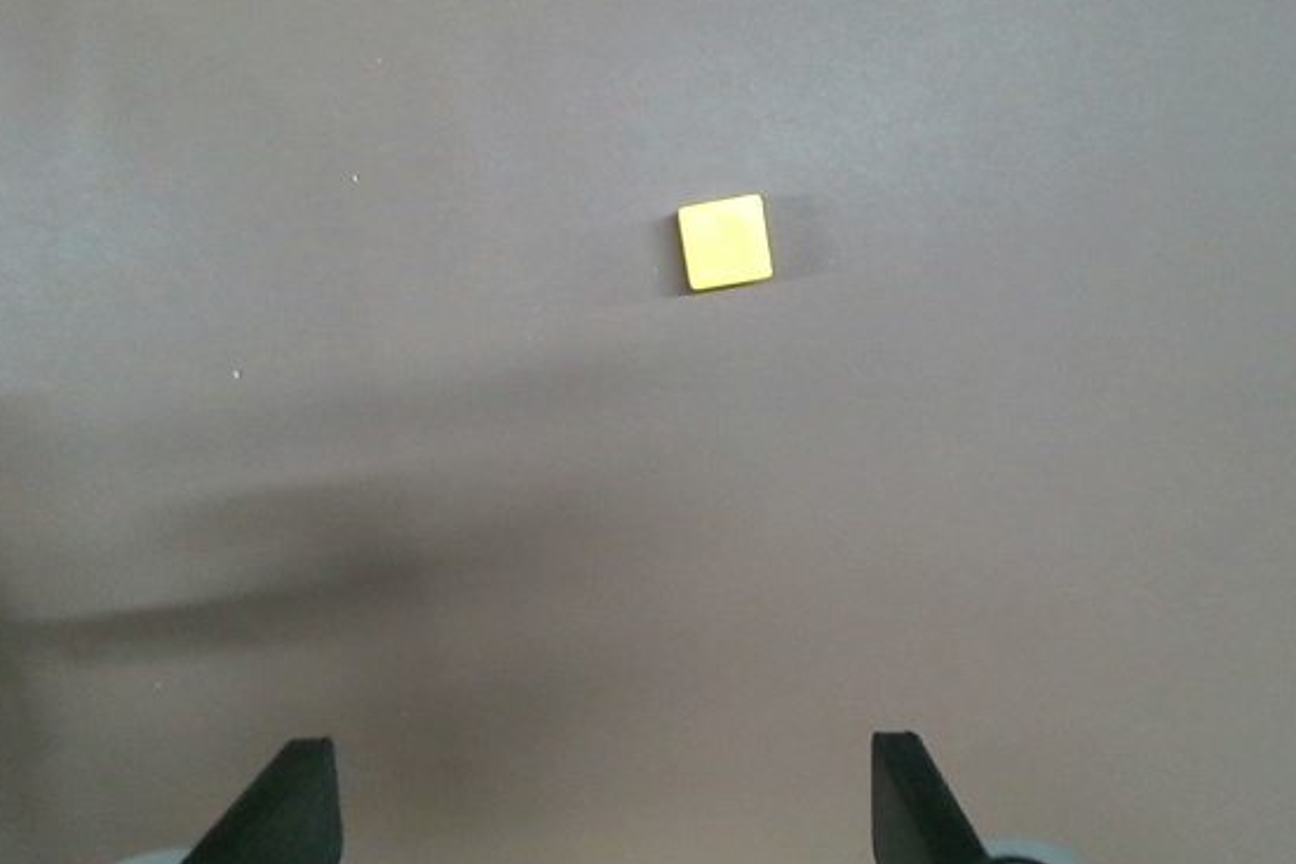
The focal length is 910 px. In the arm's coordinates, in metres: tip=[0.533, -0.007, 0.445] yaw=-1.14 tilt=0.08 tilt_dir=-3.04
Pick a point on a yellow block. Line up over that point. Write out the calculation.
Yellow block: at (721, 245)
Spot straight below the gripper: (658, 383)
Error right in the image ≈ 0.040 m
Error up in the image ≈ 0.089 m
Image right, in the arm's axes = (cos(yaw), sin(yaw)) = (cos(-1.14), sin(-1.14)) = (0.418, -0.909)
Image up, in the arm's axes = (-sin(yaw), cos(yaw)) = (0.909, 0.418)
Move = error right × image right + error up × image up = 0.040 × (0.418, -0.909) + 0.089 × (0.909, 0.418) = (0.098, 0.001) m
Target = tip + move = (0.533, -0.007) + (0.098, 0.001) = (0.631, -0.006) m
Length of the move = √(0.098² + 0.001²) = 0.098 m
Lined up before moving (within 0.02 m)? 0.098 ≥ 0.02, so no
